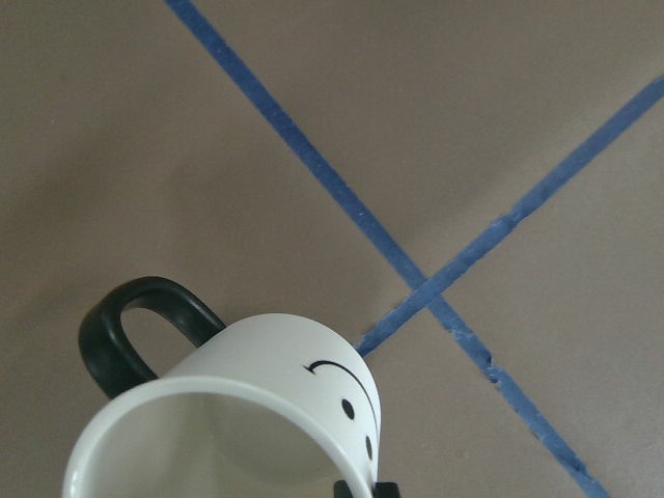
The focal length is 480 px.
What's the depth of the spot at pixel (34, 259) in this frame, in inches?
9.4 in.

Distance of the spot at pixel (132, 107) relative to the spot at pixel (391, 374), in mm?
187 mm.

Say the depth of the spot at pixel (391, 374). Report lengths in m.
0.250 m.

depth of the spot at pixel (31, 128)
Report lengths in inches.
9.3 in.

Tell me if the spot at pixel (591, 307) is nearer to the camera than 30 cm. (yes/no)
Yes.

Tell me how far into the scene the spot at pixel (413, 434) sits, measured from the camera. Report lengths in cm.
25.2 cm.

